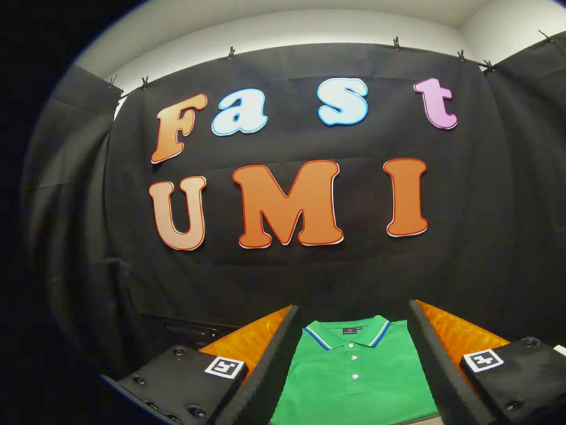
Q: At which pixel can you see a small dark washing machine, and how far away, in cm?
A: not in this picture
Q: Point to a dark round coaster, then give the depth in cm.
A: not in view
